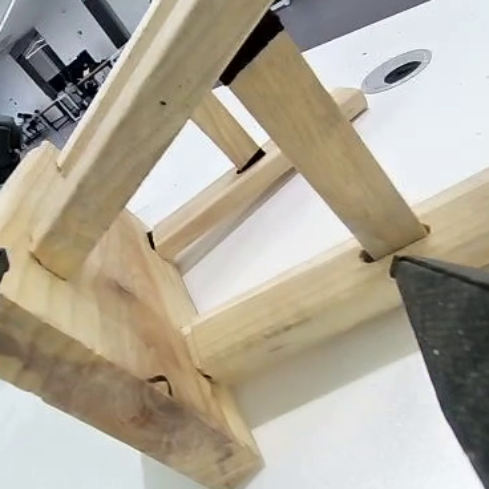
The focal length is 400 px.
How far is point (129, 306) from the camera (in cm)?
17.2
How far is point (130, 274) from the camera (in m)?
0.206
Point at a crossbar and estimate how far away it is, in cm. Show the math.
Position in the image: (326, 146)
Endpoints: (292, 163), (350, 121)
Span in the image = sqrt((350 - 292)**2 + (163 - 121)**2) = 72 px
Physical span ~ 2.5 cm
Depth = focal length * physical span / span in the image = 400 * 2.5 / 72 = 13.9 cm
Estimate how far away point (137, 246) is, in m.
0.255
